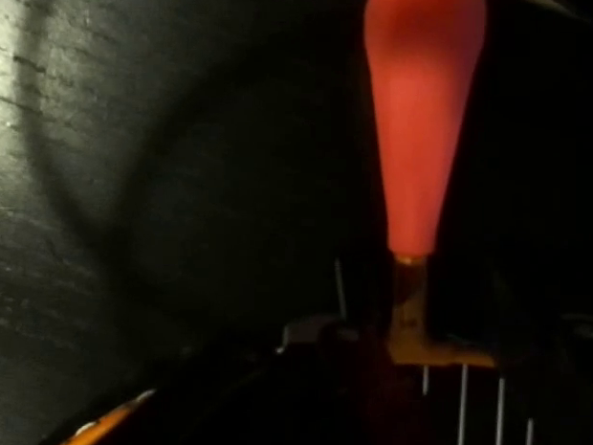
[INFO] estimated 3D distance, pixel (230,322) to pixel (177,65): 6.9 cm.
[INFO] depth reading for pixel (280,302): 18.9 cm.
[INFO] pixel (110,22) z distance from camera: 17.1 cm.
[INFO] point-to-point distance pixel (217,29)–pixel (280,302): 7.3 cm.
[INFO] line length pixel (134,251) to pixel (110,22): 5.8 cm.
